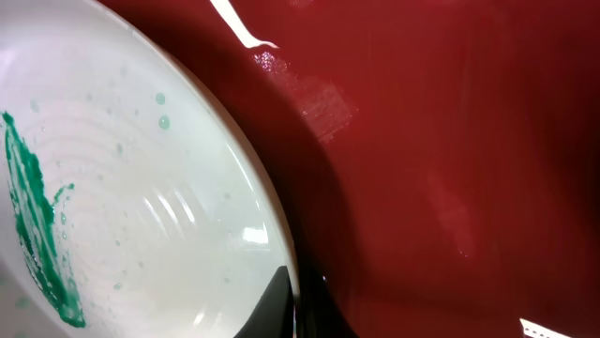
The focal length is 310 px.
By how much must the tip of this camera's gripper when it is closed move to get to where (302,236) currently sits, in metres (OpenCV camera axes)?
(0.002, -0.013, 0.002)

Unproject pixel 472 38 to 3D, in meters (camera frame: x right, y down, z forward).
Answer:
(0.040, -0.029, 0.068)

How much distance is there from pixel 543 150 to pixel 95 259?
164 millimetres

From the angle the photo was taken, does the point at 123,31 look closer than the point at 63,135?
Yes

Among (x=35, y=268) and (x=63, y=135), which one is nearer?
(x=63, y=135)

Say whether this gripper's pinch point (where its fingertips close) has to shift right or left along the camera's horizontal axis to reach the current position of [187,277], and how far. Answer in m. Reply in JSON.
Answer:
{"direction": "left", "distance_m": 0.042}

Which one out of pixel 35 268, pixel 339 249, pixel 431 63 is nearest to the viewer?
pixel 431 63

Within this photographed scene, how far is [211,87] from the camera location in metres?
0.091

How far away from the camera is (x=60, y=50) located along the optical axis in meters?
0.104

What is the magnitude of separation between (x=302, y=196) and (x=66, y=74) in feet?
0.309

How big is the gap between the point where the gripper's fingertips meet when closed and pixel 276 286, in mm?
20

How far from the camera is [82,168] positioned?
117 mm

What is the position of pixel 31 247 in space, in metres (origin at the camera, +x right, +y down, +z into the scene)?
(-0.127, 0.038, 0.143)

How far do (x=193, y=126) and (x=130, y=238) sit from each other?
0.195 feet

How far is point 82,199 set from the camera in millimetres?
122

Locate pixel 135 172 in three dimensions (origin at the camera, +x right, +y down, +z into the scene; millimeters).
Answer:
(-58, 2, 109)

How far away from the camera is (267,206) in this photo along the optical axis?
0.091 metres

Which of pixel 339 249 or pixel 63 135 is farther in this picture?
pixel 63 135

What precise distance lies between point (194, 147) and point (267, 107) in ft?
0.091

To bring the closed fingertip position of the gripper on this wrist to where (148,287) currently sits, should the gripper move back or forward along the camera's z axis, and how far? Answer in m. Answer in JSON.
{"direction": "forward", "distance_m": 0.032}

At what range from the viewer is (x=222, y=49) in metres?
0.086

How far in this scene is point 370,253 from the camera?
92 mm

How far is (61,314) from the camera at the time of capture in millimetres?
151

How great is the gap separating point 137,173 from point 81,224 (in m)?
0.045

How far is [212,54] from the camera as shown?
0.288ft

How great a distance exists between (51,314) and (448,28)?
21.1cm

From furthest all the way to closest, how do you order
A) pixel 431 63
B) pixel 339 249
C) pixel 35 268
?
pixel 35 268, pixel 339 249, pixel 431 63
